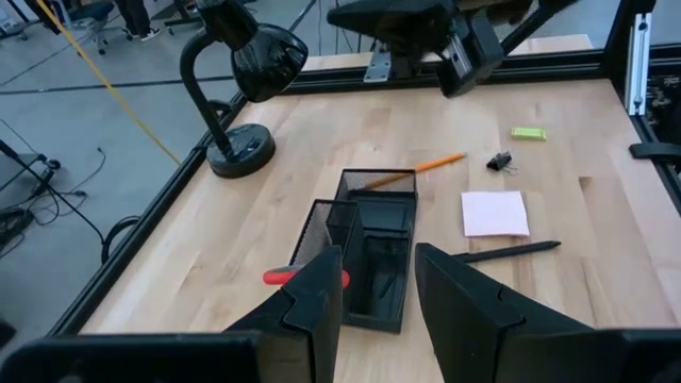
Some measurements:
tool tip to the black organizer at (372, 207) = 389 mm.
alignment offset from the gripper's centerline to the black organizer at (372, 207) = Right 31 mm; down 132 mm.
